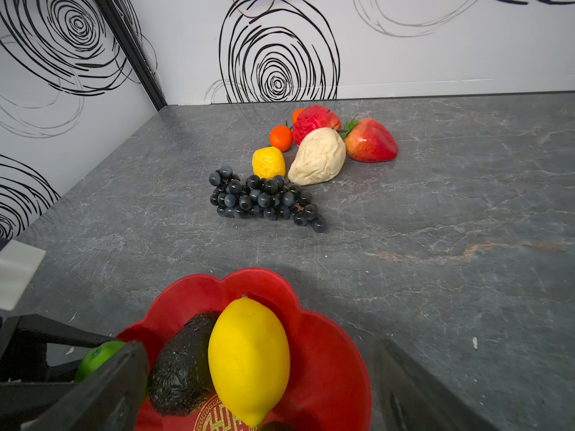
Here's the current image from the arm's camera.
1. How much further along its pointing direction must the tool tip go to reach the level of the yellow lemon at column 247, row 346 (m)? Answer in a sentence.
Measured along the approach axis, the fingertips are short of the yellow lemon at column 247, row 346 by 0.063 meters.
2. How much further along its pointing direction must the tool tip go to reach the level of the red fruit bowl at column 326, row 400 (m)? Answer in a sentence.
Measured along the approach axis, the fingertips are short of the red fruit bowl at column 326, row 400 by 0.047 meters.
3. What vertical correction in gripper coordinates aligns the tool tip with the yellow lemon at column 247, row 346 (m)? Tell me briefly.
Move 0.082 meters down.
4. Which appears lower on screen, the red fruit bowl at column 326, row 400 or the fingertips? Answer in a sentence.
In the shot, the red fruit bowl at column 326, row 400 appears lower than the fingertips.
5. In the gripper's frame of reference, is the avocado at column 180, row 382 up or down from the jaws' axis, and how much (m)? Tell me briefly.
Move the gripper 0.112 meters down.
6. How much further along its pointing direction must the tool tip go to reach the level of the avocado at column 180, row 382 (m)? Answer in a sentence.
Measured along the approach axis, the fingertips are short of the avocado at column 180, row 382 by 0.055 meters.
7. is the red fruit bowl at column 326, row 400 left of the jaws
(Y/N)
N
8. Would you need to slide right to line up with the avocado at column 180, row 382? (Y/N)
N
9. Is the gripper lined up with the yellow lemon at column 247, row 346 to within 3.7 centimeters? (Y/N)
N
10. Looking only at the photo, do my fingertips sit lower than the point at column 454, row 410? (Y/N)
N.
